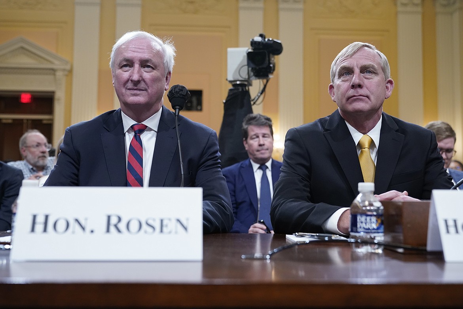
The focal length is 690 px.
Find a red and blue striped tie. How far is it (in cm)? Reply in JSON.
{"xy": [135, 158], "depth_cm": 249.6}
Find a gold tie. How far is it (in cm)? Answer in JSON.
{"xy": [366, 159], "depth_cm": 248.4}
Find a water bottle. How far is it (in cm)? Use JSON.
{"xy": [367, 219], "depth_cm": 183.8}
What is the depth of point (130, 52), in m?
2.555
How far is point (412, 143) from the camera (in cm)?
253.7
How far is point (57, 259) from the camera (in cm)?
161.6
